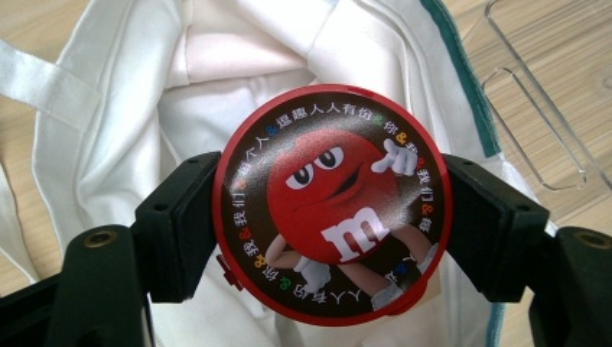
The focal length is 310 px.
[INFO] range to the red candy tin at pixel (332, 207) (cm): 7.2
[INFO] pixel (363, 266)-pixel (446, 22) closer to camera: pixel (363, 266)
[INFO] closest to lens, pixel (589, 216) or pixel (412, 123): pixel (412, 123)
